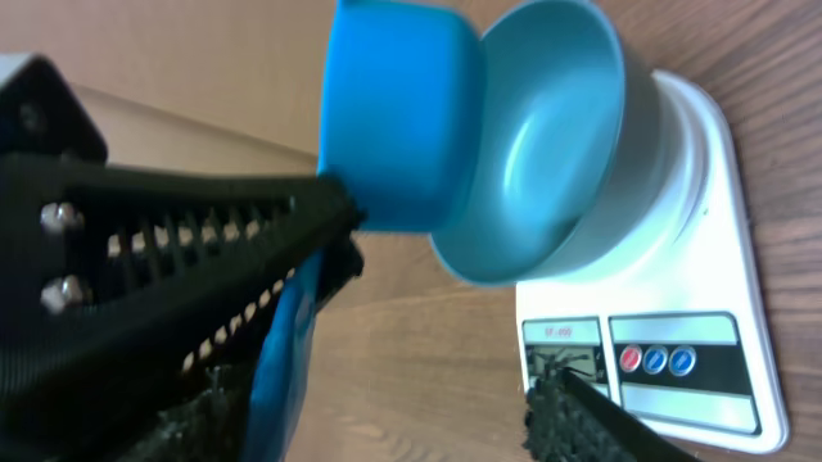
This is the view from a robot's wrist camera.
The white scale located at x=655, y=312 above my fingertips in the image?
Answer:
yes
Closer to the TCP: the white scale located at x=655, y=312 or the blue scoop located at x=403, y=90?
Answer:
blue scoop
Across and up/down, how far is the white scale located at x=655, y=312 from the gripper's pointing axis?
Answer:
right 5.3 inches and down 2.5 inches
